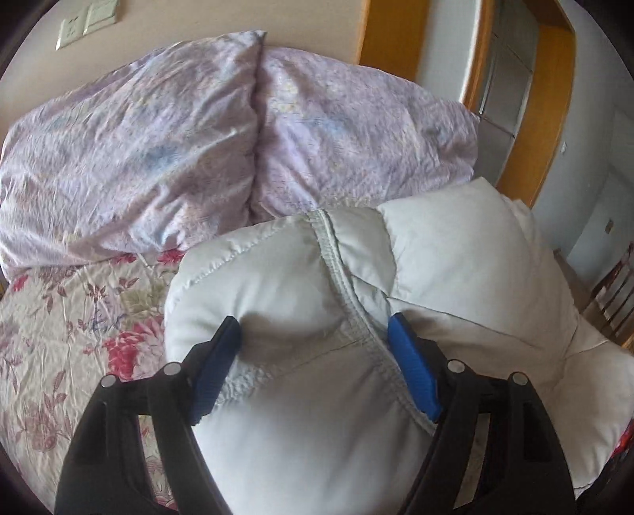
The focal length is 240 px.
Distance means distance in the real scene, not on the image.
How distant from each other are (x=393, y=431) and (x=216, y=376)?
0.255ft

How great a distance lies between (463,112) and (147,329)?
721 mm

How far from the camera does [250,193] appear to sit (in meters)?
0.351

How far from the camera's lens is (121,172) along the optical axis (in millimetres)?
251

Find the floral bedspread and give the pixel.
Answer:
(60,317)

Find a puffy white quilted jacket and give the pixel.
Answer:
(435, 277)

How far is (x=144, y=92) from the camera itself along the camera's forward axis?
22.2cm

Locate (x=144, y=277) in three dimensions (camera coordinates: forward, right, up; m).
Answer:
(0.275, -0.237, -0.025)

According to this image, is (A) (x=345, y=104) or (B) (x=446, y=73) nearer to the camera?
(A) (x=345, y=104)

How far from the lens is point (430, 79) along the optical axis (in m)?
0.433

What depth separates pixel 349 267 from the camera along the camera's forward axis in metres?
0.134

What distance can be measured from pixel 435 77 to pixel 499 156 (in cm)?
103.6

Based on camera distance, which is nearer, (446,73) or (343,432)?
(343,432)

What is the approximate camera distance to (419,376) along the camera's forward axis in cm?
7.7

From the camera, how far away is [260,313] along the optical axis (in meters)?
0.119

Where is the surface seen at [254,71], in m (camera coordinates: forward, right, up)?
(0.288, -0.096, 0.293)

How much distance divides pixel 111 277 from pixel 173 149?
206 mm

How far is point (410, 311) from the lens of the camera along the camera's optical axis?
117 millimetres

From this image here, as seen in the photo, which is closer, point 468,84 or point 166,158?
point 166,158
